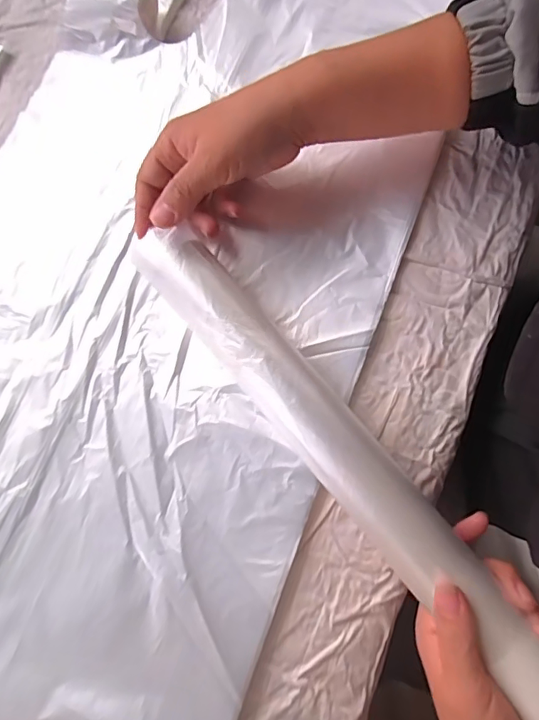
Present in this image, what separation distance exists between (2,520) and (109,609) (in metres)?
0.086

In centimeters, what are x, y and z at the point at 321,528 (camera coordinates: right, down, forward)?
(3.6, 10.2, 31.9)

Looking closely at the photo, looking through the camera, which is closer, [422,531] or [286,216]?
[422,531]

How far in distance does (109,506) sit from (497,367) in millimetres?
313

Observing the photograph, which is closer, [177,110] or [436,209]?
[436,209]

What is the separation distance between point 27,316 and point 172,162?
0.148m

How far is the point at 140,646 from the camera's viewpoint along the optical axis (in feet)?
1.041

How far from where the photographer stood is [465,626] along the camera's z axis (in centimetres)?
24.7

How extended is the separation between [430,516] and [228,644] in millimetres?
139

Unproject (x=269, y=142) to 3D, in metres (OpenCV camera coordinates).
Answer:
(0.002, -0.132, 0.281)

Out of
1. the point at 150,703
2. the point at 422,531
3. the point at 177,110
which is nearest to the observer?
the point at 422,531

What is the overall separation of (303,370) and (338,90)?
16.9cm

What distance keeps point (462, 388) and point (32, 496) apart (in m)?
0.283

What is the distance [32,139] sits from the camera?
14.58 inches

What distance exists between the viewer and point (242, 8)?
36.0cm

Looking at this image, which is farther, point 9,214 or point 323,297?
point 9,214

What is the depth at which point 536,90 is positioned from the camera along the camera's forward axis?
23.5 centimetres

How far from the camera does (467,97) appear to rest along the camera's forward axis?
0.861 feet

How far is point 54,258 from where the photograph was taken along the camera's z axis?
36.0 cm

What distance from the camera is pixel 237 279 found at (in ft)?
1.129

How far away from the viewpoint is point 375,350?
32.6 centimetres

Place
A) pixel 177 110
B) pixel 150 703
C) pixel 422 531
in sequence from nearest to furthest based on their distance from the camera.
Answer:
1. pixel 422 531
2. pixel 150 703
3. pixel 177 110

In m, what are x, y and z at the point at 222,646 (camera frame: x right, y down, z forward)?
(-0.023, 0.161, 0.311)
